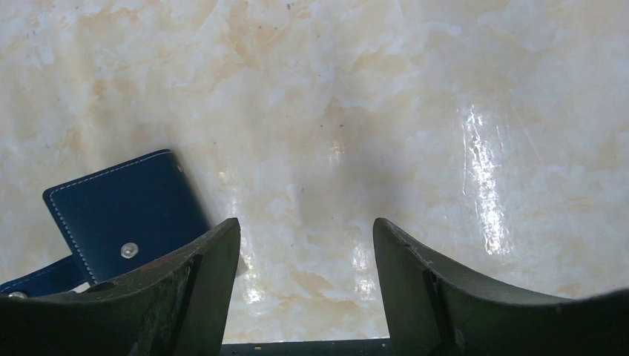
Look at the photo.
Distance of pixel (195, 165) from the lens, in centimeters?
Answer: It's roughly 22.8 centimeters from the lens.
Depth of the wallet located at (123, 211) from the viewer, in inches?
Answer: The depth is 8.0 inches.
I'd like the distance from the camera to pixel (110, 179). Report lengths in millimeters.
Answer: That's 205 millimeters.
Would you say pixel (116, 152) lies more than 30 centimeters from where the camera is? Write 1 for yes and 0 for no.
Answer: 0
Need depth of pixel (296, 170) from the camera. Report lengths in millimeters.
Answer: That's 210 millimeters.
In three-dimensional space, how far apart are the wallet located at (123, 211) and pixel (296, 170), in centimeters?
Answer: I'd say 11.4 centimeters.
